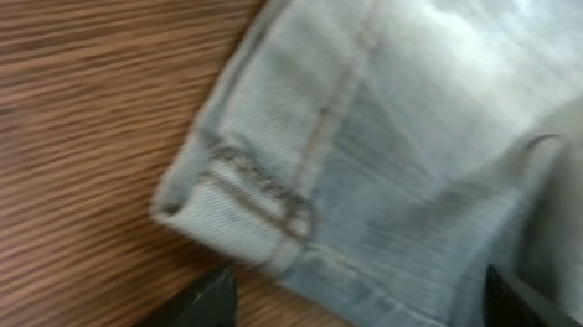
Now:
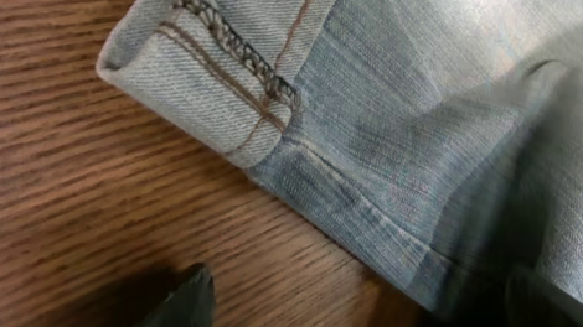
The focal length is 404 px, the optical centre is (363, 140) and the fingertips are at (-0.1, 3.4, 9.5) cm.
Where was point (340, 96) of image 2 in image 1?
[351, 198]
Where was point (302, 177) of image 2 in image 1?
[321, 278]
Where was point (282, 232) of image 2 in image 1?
[307, 323]
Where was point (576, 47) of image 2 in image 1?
[568, 121]
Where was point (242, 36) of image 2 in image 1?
[264, 167]
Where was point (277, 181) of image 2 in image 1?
[300, 283]
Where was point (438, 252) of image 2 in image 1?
out of view
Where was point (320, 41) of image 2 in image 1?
[330, 156]
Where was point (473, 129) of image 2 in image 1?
[475, 212]
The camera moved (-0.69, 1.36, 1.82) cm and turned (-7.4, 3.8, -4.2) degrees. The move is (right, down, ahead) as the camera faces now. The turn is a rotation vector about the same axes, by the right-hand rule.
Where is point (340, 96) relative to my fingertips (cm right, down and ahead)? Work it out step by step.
In image 1: (351, 198)
Lens distortion: small
Corrected for the turn = (351, 198) rotated by (7.4, -3.8, 4.2) degrees = (322, 144)
Shift in y = 144 − 96 = 48 px
Pixels from centre = 144 − 140 = 4 px
Depth = (focal length × move down − pixels from centre × move ahead) ÷ shift = (404 × 1.36 − 4 × 1.82) ÷ 48 = (549.44 − 7.28) ÷ 48 = 542.16 ÷ 48 = 11.3 cm
Right of the camera = (x − centre x) × depth ÷ focal length = (340 − 363) × 11.3 ÷ 404 = -0.6 cm
Down from the camera = (y − centre y) × depth ÷ focal length = (96 − 140) × 11.3 ÷ 404 = -1.2 cm
Offset = (right, down, depth) − fingertips = (-0.6, -1.2, 11.3) − (-0.1, 3.4, 9.5) = (-0.5, -4.6, 1.8) cm
Would closing now pinch that exact spot? no
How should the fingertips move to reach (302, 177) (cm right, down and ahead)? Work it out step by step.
In image 1: (321, 278)
Lens distortion: small
Corrected for the turn = (321, 278) rotated by (7.4, -3.8, 4.2) degrees = (288, 219)
Shift in y = 219 − 177 = 42 px
Pixels from centre = 219 − 140 = 79 px
Depth = (focal length × move down − pixels from centre × move ahead) ÷ shift = (404 × 1.36 − 79 × 1.82) ÷ 42 = (549.44 − 143.78) ÷ 42 = 405.66 ÷ 42 = 9.7 cm
Right of the camera = (x − centre x) × depth ÷ focal length = (302 − 363) × 9.7 ÷ 404 = -1.5 cm
Down from the camera = (y − centre y) × depth ÷ focal length = (177 − 140) × 9.7 ÷ 404 = 0.9 cm
Offset = (right, down, depth) − fingertips = (-1.5, 0.9, 9.7) − (-0.1, 3.4, 9.5) = (-1.4, -2.5, 0.2) cm
Would closing now pinch that exact spot? no
